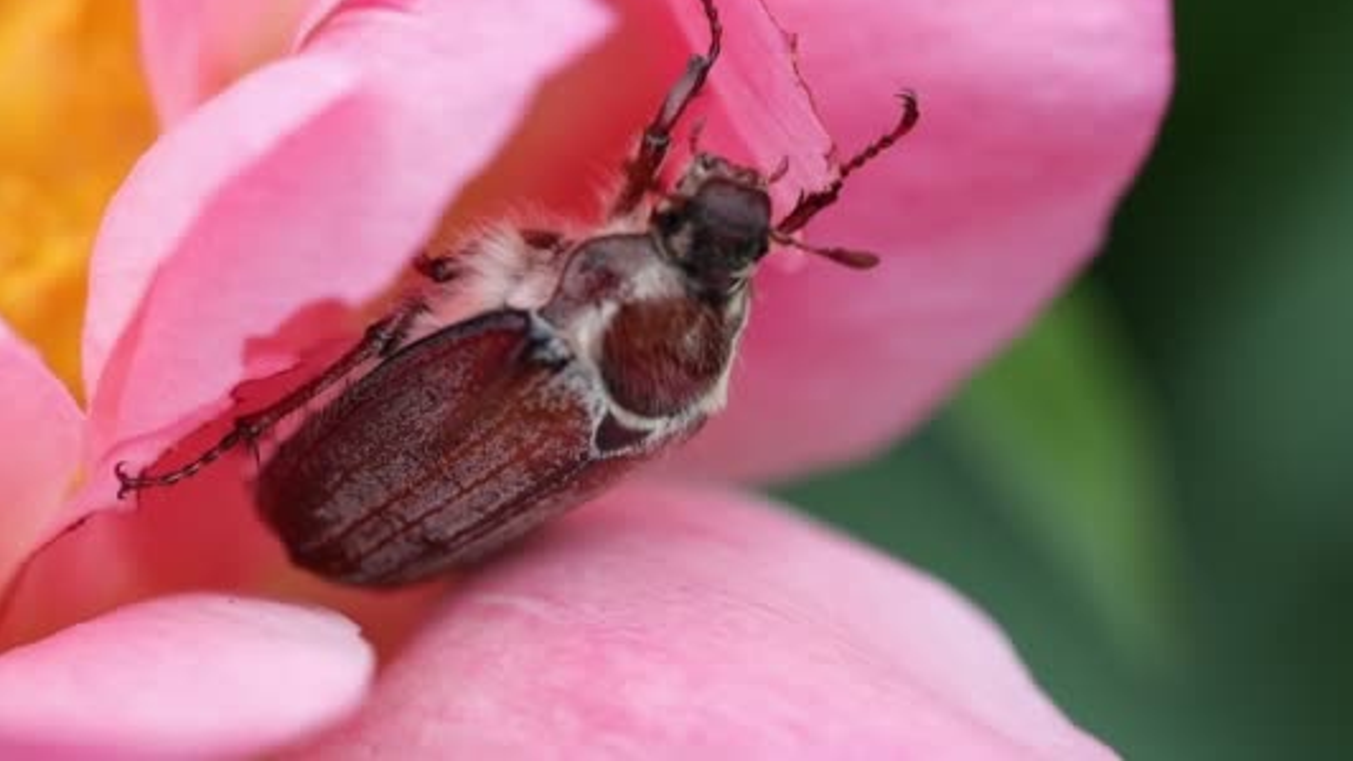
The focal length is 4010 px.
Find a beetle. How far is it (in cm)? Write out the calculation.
Position in the image: (527, 362)
Opposite edges: (283, 538), (909, 95)
Size in pixels = √((909 - 283)² + (538 - 95)²) = 767 px
Physical size ≈ 3.4 cm
Distance = focal length × physical size / size in pixels = 4010 × 3.4 / 767 = 17.8 cm
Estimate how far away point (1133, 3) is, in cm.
19.1
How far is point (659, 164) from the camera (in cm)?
18.6
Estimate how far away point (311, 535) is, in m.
0.179
